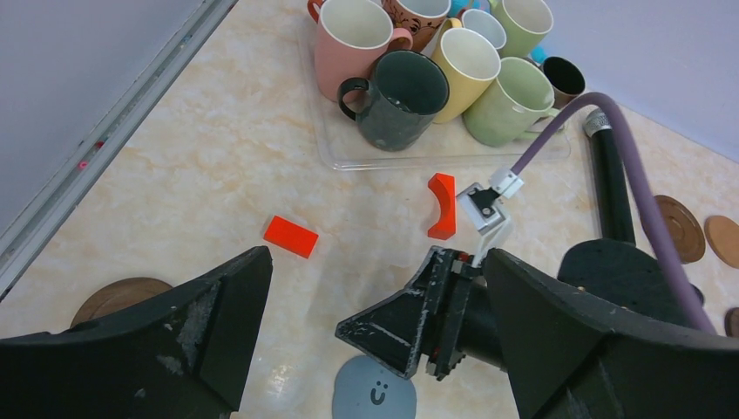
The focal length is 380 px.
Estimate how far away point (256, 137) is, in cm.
43.3
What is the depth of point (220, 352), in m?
0.103
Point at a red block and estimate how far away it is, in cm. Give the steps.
Position in the image: (296, 239)
Edge pixels: (268, 226), (313, 247)
Apparent size = √((313 − 268)² + (247 − 226)²) = 50 px
Actual size ≈ 4.9 cm
Depth = focal length × actual size / apparent size = 380 × 4.9 / 50 = 37.2 cm
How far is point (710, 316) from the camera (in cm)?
52.6
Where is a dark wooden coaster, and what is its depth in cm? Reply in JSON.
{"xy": [129, 291], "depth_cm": 32.8}
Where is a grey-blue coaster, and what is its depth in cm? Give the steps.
Position in the image: (373, 394)
Edge pixels: (335, 387), (414, 387)
Apparent size = 414 − 335 = 79 px
Actual size ≈ 7.9 cm
Depth = focal length × actual size / apparent size = 380 × 7.9 / 79 = 38.0 cm
